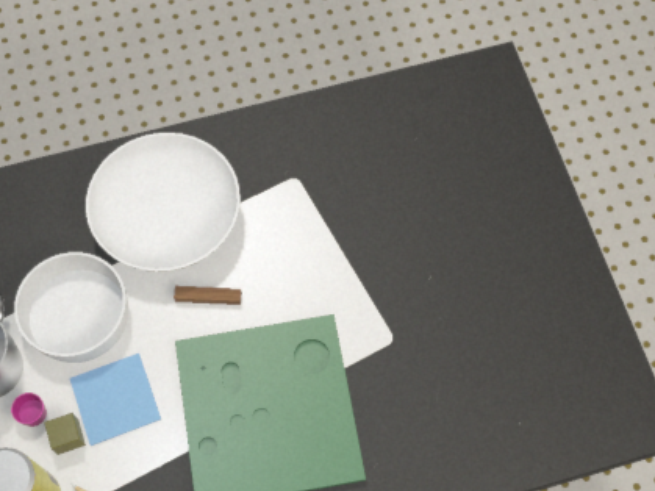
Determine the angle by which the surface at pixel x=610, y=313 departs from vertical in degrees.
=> 90 degrees
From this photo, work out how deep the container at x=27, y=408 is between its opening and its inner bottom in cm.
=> 2.0 centimeters
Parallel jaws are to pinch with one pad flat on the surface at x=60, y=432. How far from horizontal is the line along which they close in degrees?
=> 90 degrees
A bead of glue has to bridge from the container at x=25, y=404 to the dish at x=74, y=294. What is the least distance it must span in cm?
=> 4.6 centimeters
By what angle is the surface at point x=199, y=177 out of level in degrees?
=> 33 degrees
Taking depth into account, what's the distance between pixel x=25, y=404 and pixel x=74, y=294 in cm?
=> 14.4 centimeters
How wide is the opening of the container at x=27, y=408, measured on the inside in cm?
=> 3.5 centimeters
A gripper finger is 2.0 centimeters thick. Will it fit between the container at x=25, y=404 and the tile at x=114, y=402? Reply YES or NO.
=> YES
